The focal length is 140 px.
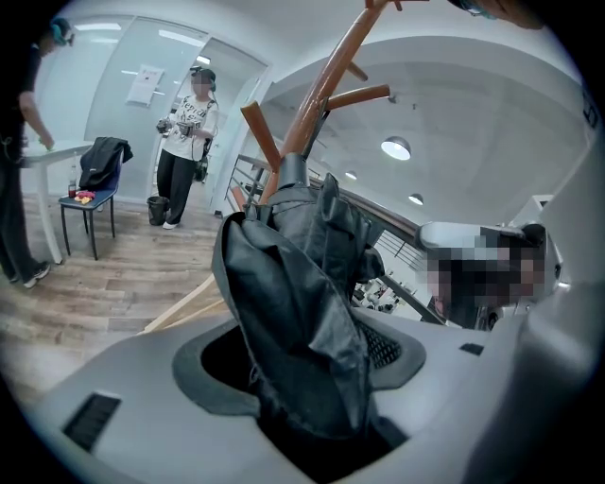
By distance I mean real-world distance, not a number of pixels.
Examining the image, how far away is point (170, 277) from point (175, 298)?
0.208 metres

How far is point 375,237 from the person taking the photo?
1.897 ft

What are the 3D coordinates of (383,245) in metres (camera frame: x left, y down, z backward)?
(-3.669, 0.178, -5.877)

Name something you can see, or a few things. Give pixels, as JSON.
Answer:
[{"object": "rack", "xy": [321, 90]}, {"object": "umbrella", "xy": [302, 320]}]

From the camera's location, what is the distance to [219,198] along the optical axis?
6.514 feet

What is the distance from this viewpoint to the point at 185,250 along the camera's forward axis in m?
1.181

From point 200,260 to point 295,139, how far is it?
1.424 meters

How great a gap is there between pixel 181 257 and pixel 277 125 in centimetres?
501.1

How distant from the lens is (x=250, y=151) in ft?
14.622

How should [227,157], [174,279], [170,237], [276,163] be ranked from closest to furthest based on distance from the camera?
[276,163]
[174,279]
[170,237]
[227,157]

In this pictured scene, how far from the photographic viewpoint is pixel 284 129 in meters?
4.182

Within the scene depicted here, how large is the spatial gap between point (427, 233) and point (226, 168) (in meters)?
2.287

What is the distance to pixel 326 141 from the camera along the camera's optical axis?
4475 mm

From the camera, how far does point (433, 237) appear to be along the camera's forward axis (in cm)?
10.5

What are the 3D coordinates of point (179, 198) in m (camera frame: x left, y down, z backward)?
(1.347, -0.469, -1.264)

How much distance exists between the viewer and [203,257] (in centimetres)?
123.4

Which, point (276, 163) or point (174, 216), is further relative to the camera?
point (174, 216)

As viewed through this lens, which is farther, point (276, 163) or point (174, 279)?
point (174, 279)
